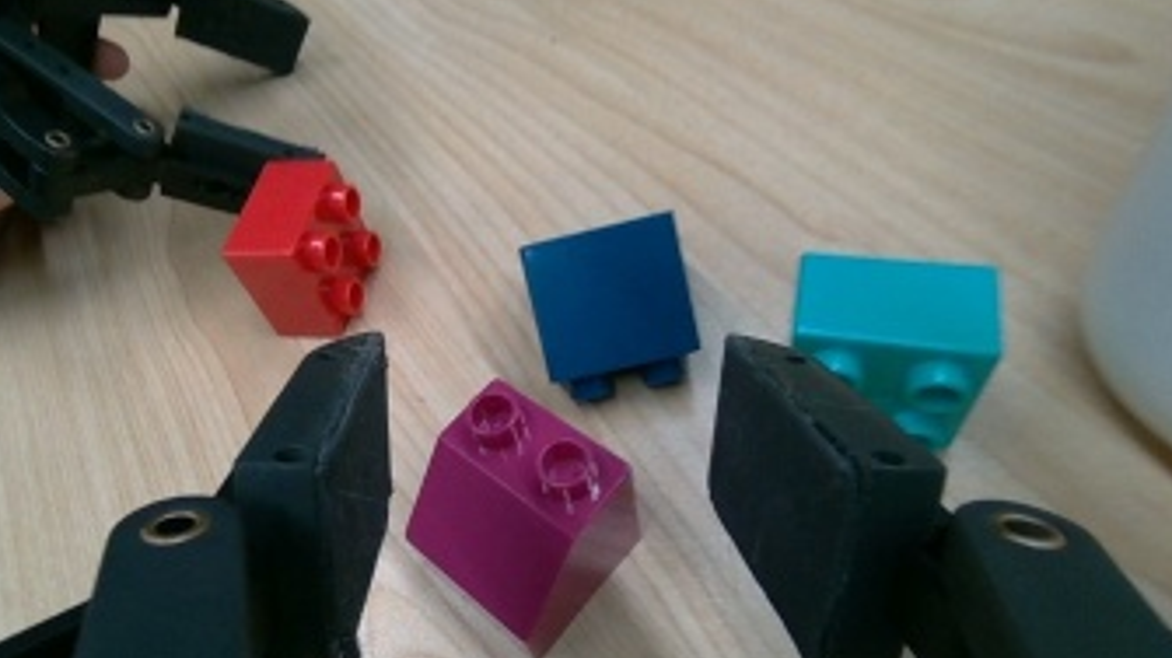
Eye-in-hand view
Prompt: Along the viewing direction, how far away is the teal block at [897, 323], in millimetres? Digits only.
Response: 126

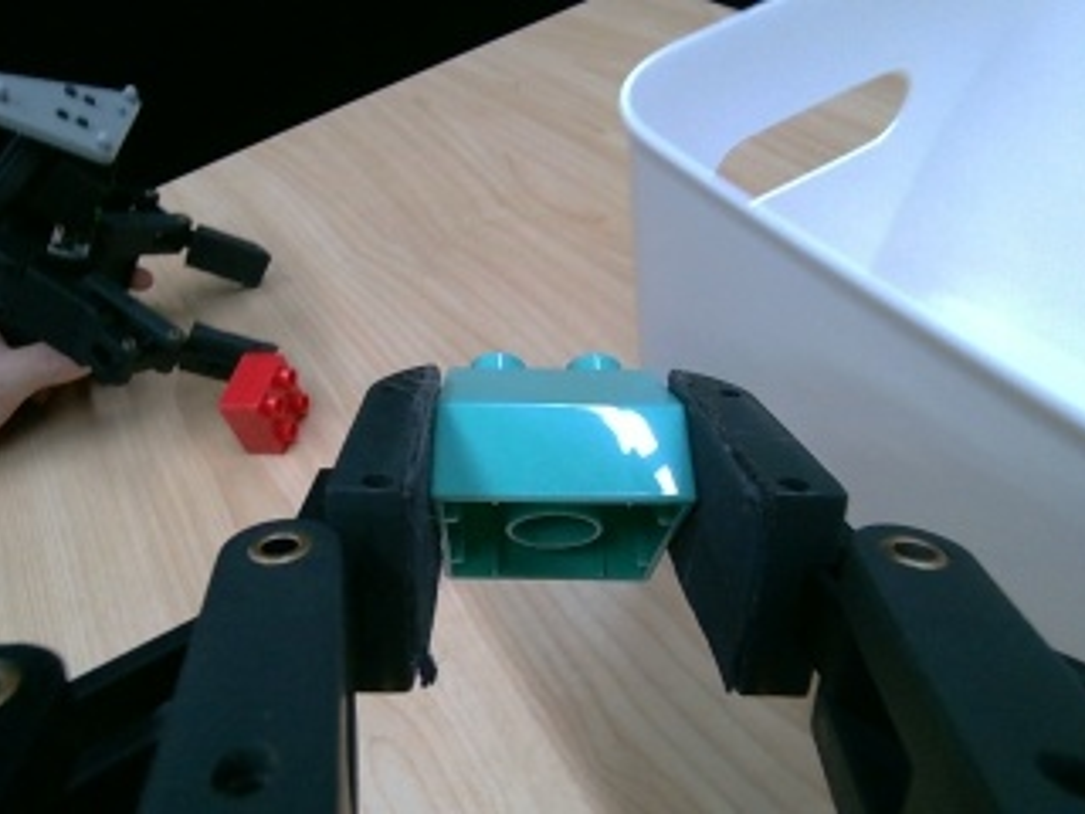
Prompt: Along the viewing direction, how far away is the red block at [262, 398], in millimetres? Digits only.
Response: 302

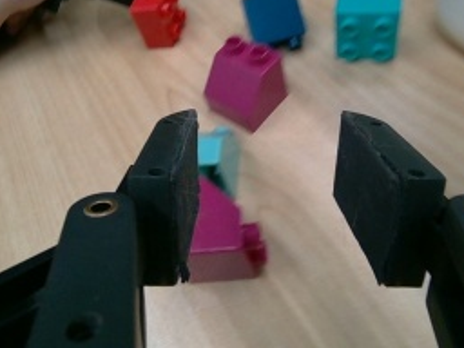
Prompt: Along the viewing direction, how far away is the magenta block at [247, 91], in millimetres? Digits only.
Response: 192

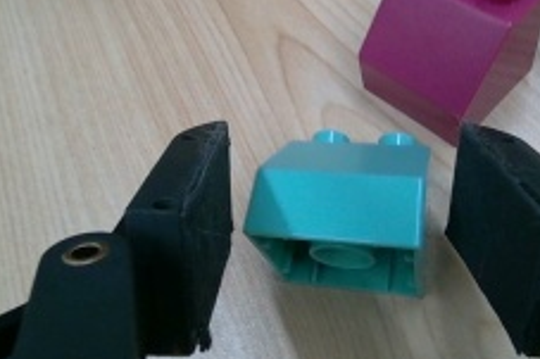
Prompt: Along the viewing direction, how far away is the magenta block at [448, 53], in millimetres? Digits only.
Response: 116

